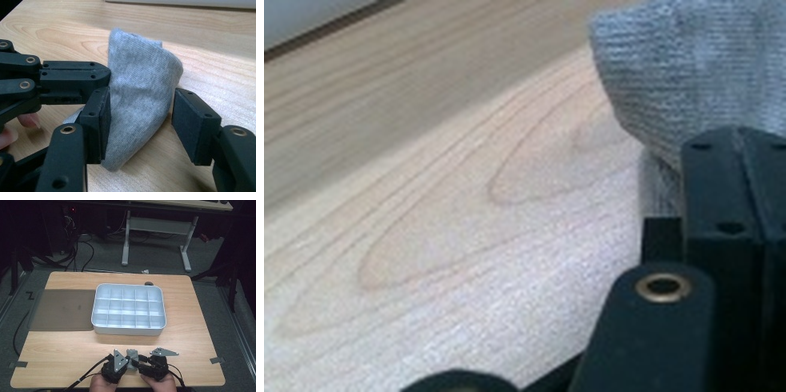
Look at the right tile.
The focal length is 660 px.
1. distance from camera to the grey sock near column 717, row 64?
3.3 in.
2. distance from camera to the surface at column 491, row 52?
6.4 in.
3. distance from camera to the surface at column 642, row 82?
3.4 in.
